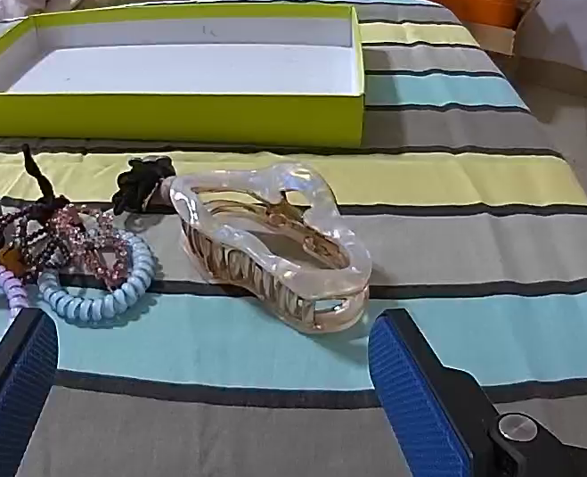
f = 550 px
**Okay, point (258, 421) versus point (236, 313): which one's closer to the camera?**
Point (258, 421) is closer to the camera.

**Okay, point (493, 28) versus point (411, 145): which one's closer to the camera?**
Point (411, 145) is closer to the camera.

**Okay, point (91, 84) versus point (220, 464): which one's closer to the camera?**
Point (220, 464) is closer to the camera.

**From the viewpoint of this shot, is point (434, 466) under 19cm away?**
yep

